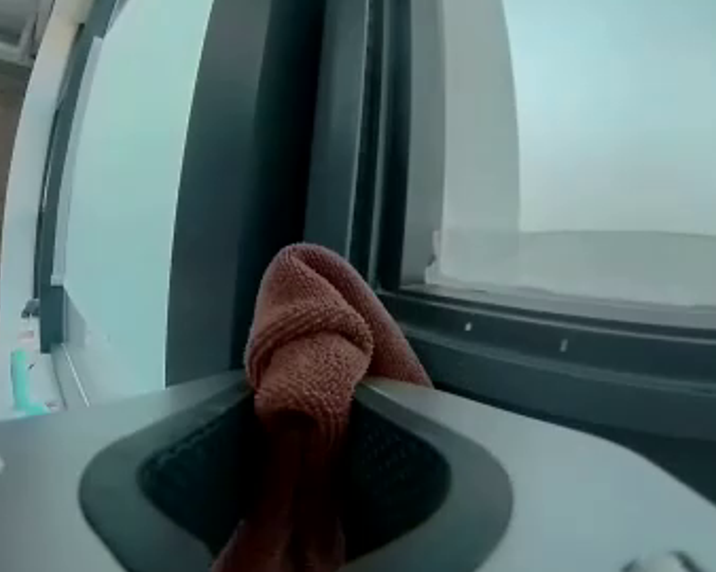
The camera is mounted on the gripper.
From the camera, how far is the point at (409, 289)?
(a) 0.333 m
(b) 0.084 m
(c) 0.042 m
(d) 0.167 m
(d)
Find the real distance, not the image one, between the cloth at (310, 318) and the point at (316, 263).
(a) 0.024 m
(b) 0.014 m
(a)
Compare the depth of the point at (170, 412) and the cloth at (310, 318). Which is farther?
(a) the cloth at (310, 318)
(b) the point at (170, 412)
(a)
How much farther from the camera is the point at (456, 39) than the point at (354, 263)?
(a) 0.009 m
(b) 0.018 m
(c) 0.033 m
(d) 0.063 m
(c)
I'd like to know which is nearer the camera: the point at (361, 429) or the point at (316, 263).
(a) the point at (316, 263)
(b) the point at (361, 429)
(b)
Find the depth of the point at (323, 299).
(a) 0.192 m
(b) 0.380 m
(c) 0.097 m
(c)
